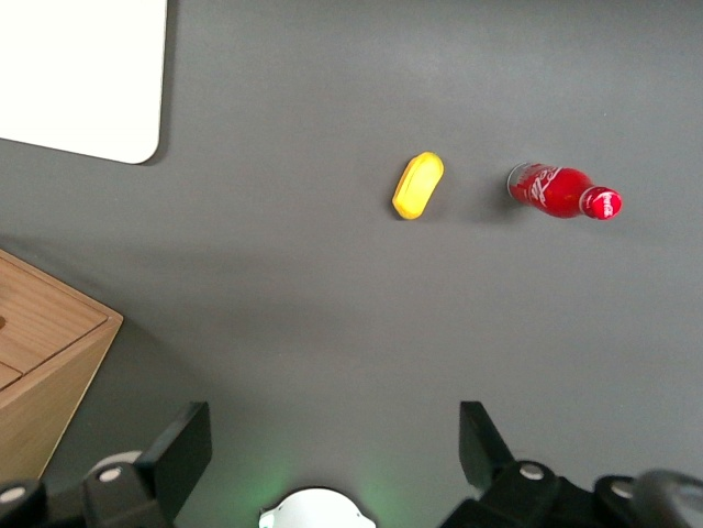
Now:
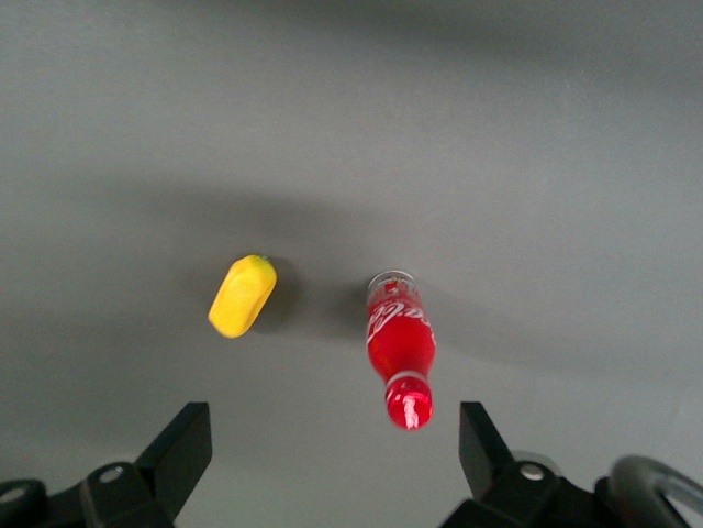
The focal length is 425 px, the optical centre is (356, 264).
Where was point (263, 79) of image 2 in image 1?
[434, 16]
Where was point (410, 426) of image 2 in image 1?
[607, 215]
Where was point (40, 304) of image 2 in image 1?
[248, 208]
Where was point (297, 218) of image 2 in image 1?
[455, 124]
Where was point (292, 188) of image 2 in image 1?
[453, 100]
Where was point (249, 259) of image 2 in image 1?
[426, 154]
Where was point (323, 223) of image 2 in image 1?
[475, 127]
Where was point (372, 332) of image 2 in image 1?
[547, 182]
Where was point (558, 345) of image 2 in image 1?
[655, 218]
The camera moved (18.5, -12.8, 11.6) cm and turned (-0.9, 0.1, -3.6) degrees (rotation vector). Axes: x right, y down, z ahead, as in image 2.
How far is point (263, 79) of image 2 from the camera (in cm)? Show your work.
In image 1: (434, 16)
Lens distortion: small
Without the rotation = (434, 16) rotated by (0.9, -0.1, 3.6) degrees = (450, 12)
Parallax in x = 450 - 263 = 187 px
Pixels from centre = 450 - 356 = 94 px
Depth = (focal length * move right - pixels from centre * move ahead) / parallax = (425 * 18.5 - 94 * 11.6) / 187 = (7862.5 - 1090.4) / 187 = 6772.1 / 187 = 36.2 cm
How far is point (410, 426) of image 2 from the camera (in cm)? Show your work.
In image 1: (607, 215)
Lens distortion: small
Without the rotation = (607, 215) rotated by (0.9, -0.1, 3.6) degrees = (609, 224)
Parallax in y = 224 - 426 = -202 px
Pixels from centre = 224 - 264 = -40 px
Depth = (focal length * move down - pixels from centre * move ahead) / parallax = (425 * (-12.8) - (-40) * 11.6) / (-202) = (-5440 - (-464)) / (-202) = -4976 / (-202) = 24.6 cm
